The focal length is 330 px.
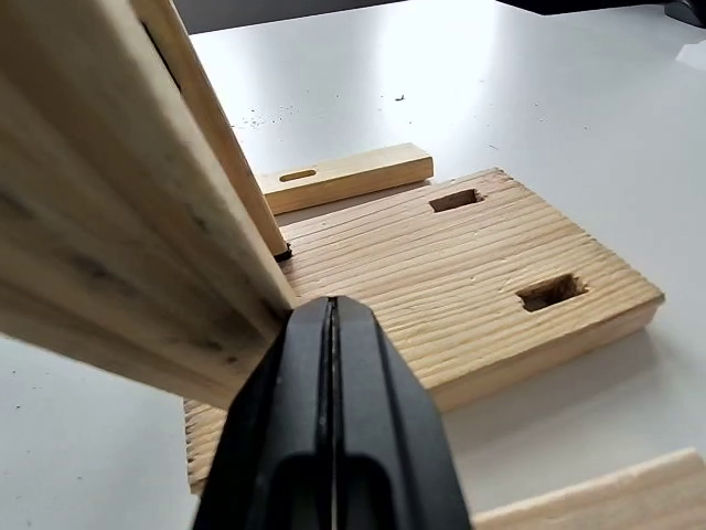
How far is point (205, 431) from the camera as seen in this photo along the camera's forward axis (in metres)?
0.135

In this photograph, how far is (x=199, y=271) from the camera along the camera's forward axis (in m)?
0.073

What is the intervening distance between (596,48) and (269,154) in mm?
495

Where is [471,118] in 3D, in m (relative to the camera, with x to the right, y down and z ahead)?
(0.136, -0.175, 0.353)

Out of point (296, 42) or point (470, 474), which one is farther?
point (296, 42)

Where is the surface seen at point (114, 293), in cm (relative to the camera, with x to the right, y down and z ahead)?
(-4.3, 0.1, 6.4)

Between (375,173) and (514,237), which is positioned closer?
(514,237)

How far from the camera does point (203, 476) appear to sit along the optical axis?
124mm

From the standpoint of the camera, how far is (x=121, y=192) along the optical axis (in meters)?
0.055

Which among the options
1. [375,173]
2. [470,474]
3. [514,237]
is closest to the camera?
[470,474]

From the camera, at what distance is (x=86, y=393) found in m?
0.175

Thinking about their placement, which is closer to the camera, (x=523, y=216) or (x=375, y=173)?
(x=523, y=216)

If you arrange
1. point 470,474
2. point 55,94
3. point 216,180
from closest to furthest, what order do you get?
point 55,94 < point 216,180 < point 470,474

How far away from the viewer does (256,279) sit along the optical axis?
8.2 centimetres

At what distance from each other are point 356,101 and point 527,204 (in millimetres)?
285

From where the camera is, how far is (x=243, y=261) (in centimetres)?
7.8

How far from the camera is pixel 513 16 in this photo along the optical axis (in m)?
0.597

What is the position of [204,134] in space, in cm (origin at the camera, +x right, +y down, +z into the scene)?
(-5.9, -6.5, 14.5)

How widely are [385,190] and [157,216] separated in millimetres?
238

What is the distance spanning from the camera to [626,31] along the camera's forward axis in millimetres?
514

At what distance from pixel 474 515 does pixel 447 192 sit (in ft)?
0.574

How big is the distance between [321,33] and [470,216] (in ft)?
1.946

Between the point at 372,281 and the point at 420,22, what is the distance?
0.656 metres
